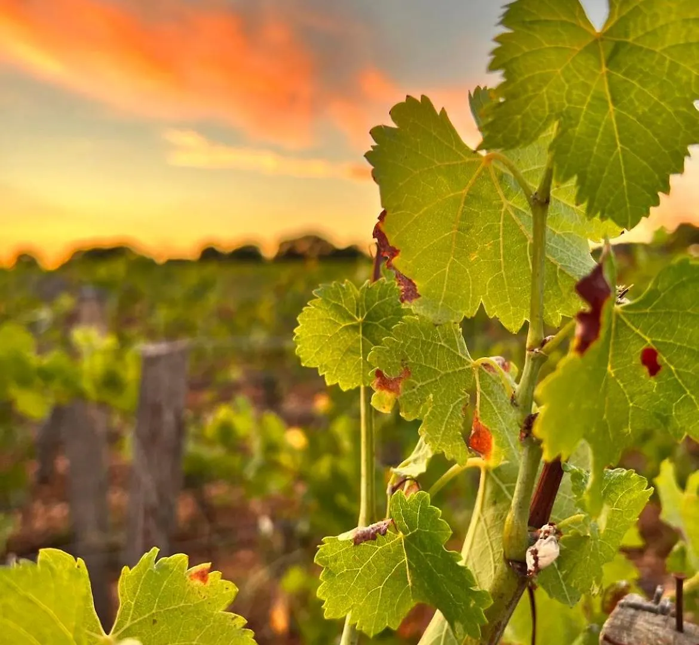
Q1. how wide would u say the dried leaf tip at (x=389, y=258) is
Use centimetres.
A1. Approximately 1.1 centimetres.

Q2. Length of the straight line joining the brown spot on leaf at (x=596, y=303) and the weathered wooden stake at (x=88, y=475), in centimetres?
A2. Approximately 300.5 centimetres.

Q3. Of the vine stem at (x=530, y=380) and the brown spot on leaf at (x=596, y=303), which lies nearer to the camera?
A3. The brown spot on leaf.

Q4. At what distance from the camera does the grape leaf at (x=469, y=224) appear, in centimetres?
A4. Approximately 57.4 centimetres.

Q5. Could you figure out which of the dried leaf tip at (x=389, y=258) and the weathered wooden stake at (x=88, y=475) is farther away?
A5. The weathered wooden stake.

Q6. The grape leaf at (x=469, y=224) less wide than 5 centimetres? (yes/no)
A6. No.

